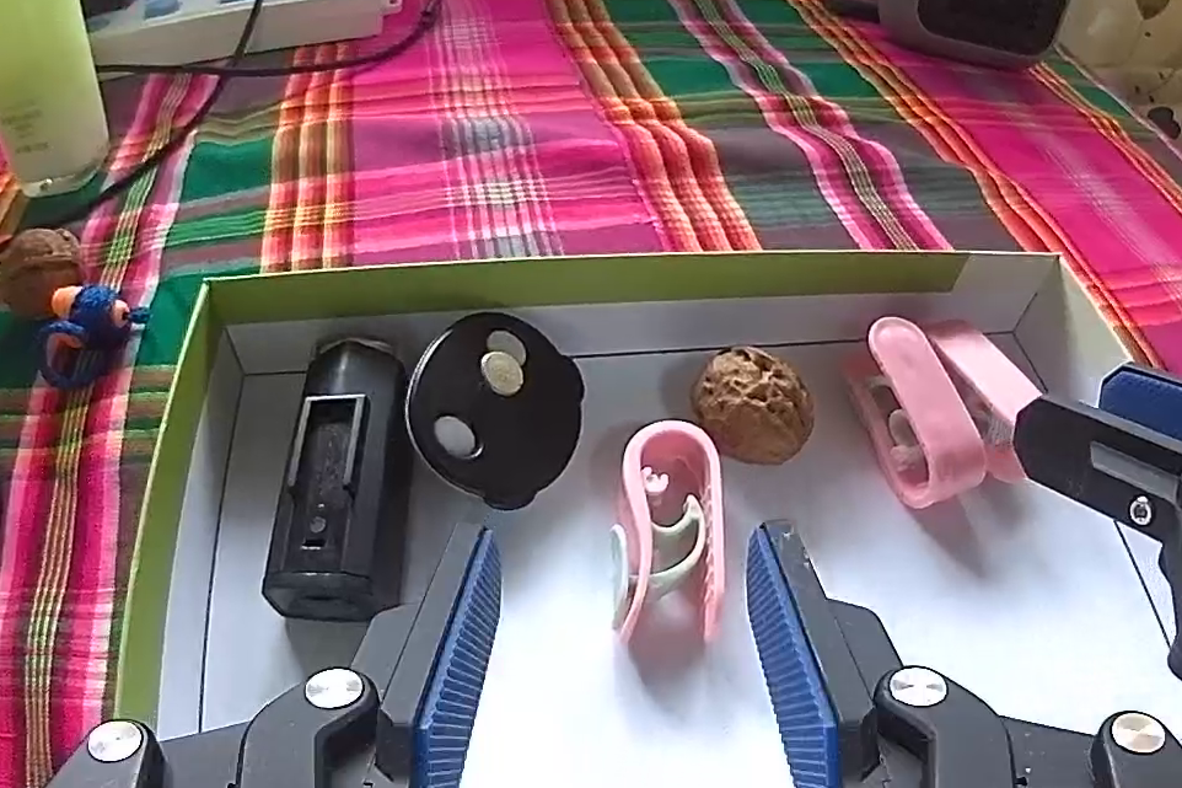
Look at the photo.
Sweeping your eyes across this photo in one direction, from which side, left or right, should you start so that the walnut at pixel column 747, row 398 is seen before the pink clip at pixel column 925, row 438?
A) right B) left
B
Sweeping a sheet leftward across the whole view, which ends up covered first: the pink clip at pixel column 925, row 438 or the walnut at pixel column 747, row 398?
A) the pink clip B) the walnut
A
